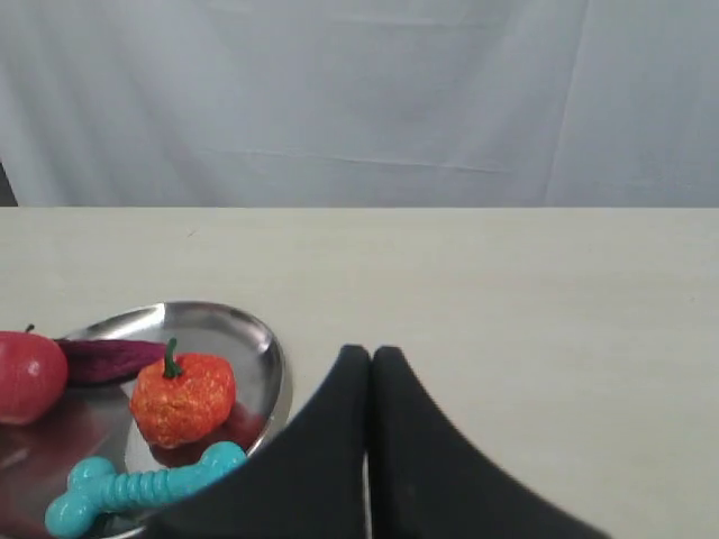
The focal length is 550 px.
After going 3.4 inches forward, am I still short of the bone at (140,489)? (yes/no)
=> Yes
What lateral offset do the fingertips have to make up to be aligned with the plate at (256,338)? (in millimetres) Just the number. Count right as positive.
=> -94
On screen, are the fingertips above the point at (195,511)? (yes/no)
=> Yes
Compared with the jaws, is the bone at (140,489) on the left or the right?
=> left
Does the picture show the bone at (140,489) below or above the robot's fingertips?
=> Below
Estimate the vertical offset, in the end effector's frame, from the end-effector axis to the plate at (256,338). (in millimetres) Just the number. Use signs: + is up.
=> -193
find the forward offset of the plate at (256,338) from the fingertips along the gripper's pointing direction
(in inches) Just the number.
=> 14.4
